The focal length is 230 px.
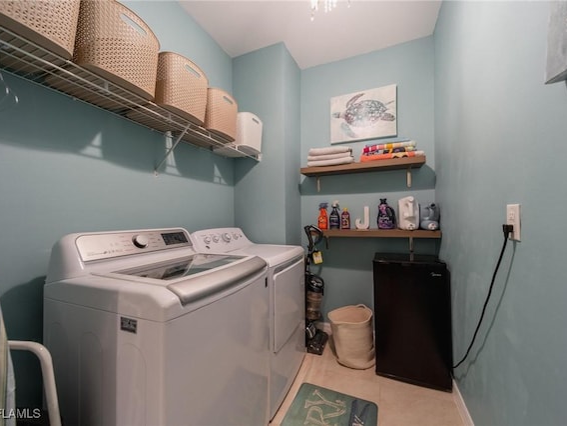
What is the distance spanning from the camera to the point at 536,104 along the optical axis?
0.70 m

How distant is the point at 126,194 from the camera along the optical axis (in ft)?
4.62

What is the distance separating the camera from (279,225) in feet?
6.89

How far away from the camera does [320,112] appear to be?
2407mm

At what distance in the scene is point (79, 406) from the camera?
83 cm

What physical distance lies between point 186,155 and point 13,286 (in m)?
1.18

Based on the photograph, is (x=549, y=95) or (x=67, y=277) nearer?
(x=549, y=95)

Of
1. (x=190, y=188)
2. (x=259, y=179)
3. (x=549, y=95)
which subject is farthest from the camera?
(x=259, y=179)

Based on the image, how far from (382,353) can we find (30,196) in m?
2.27

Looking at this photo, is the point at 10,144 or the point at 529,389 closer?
the point at 529,389

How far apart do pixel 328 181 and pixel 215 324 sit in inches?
71.3

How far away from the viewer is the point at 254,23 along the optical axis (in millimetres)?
1919

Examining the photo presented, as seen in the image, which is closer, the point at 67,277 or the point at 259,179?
the point at 67,277

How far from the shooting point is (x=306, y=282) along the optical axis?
2.15 m

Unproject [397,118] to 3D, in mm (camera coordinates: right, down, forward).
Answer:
(1097, -901, 2122)

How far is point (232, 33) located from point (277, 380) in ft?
8.93

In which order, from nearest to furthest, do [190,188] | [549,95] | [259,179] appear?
[549,95]
[190,188]
[259,179]

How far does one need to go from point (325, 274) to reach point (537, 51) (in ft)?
6.68

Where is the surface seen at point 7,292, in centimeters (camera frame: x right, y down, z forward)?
(-111, 32, 96)

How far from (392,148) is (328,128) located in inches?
27.9

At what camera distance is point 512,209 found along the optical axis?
0.83 metres

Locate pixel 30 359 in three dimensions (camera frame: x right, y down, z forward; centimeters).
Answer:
(-106, 62, 100)

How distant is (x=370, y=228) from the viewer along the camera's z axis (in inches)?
84.6
